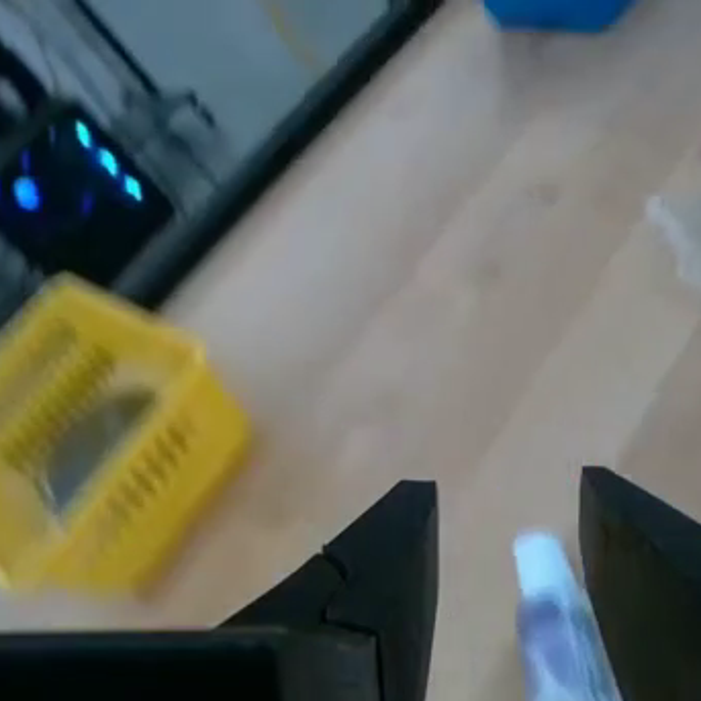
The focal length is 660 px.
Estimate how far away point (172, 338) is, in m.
0.28
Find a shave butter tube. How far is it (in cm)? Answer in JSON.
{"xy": [573, 695], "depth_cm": 17.5}
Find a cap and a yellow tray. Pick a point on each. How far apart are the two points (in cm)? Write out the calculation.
Cap: pixel (546, 579), depth: about 19.7 cm
Yellow tray: pixel (88, 534), depth: about 25.1 cm
Gap in the image plane: about 16.6 cm
Depth gap = 25.1 - 19.7 = 5.4 cm
Total distance = sqrt(gap in the image plane^2 + depth gap^2) = sqrt(16.6^2 + 5.4^2) = 17.5 cm
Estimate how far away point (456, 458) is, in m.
0.26
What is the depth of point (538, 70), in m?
0.39
